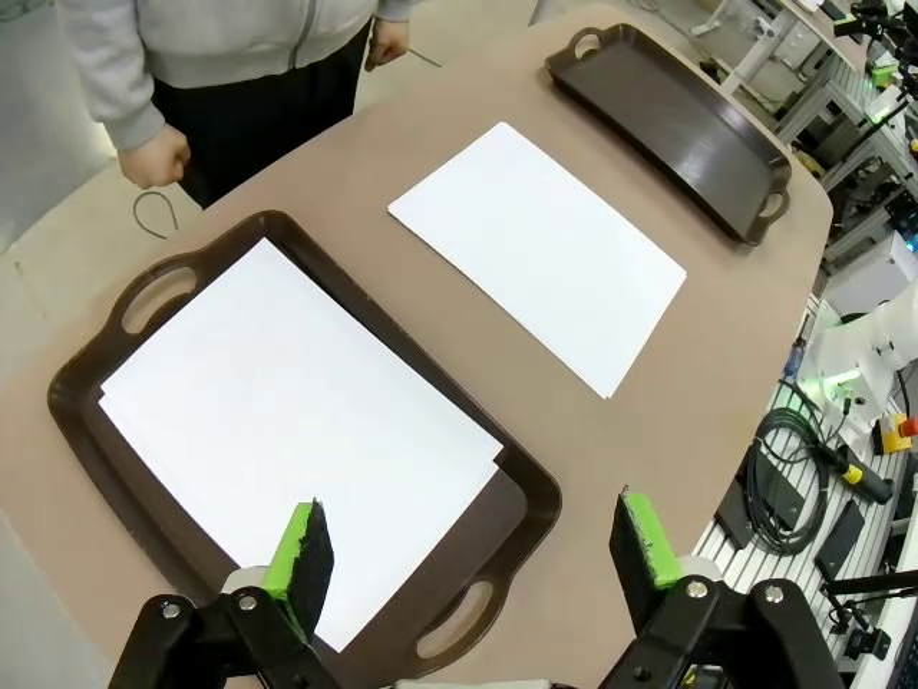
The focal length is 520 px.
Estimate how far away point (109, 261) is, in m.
1.31
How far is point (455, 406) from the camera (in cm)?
45.5
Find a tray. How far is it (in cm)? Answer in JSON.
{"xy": [696, 137], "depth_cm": 69.5}
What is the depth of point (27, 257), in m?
1.24
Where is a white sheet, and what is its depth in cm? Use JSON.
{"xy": [502, 211], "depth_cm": 55.4}
